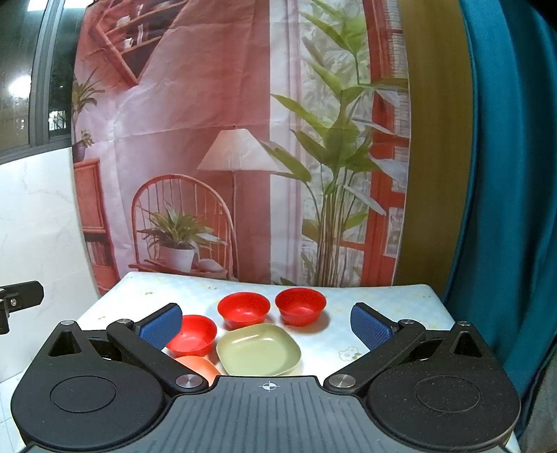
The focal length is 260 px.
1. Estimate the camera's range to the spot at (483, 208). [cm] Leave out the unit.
54.4
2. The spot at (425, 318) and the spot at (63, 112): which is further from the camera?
spot at (63, 112)
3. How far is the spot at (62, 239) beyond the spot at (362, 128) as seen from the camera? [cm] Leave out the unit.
35.7
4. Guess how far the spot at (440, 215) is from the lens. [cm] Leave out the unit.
68.7
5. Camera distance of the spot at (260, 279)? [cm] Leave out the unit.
86.3
